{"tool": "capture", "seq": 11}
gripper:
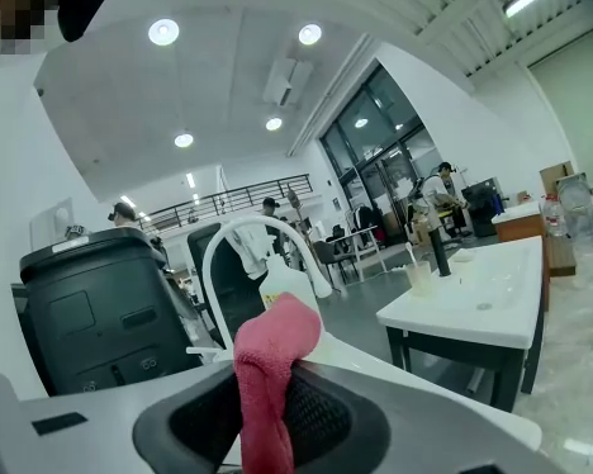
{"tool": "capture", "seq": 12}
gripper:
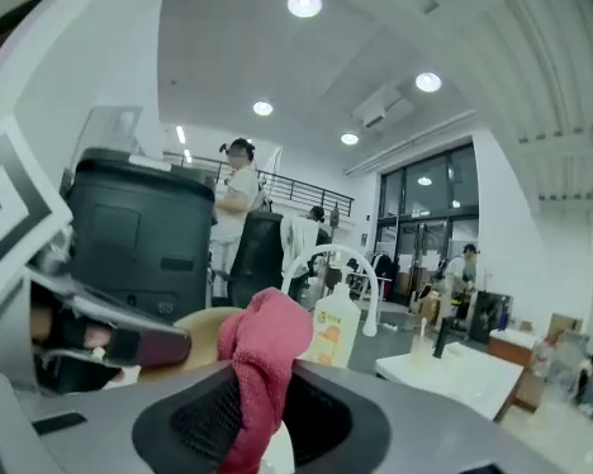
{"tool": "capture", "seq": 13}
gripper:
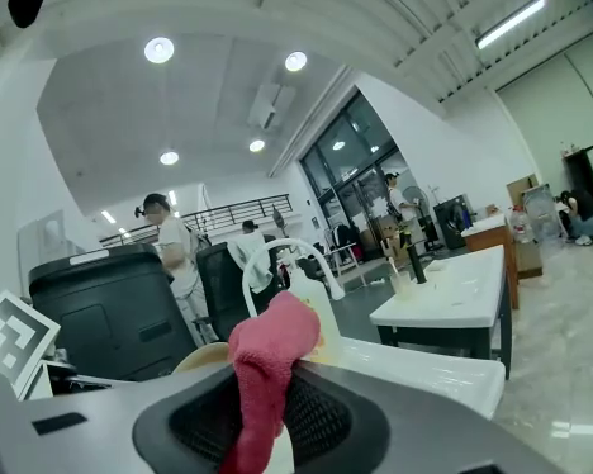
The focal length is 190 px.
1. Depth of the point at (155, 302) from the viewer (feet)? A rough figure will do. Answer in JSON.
{"result_ft": 2}
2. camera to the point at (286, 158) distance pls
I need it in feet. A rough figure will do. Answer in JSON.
{"result_ft": 23}
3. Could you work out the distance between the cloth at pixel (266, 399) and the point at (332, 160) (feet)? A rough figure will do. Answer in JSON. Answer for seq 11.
{"result_ft": 23}
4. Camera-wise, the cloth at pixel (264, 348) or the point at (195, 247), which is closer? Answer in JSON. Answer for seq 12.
{"result": "cloth at pixel (264, 348)"}
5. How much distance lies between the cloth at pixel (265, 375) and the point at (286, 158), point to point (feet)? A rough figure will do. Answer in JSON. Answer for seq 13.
{"result_ft": 24}
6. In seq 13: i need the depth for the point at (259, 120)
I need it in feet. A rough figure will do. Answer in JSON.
{"result_ft": 17}
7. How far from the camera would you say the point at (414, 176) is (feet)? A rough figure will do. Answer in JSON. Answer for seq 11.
{"result_ft": 14}
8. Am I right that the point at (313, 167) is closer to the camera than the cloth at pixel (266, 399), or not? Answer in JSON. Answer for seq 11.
{"result": false}
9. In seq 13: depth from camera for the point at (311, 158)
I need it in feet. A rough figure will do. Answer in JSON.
{"result_ft": 22}
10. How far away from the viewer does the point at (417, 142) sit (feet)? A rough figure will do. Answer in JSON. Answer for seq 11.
{"result_ft": 14}
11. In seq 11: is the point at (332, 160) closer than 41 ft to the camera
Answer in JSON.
{"result": true}
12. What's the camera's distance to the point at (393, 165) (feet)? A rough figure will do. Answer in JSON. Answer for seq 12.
{"result_ft": 19}
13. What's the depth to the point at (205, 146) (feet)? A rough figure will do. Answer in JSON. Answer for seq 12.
{"result_ft": 18}
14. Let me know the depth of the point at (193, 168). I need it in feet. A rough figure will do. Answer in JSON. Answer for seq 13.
{"result_ft": 18}
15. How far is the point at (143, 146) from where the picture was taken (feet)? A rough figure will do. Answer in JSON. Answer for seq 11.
{"result_ft": 13}
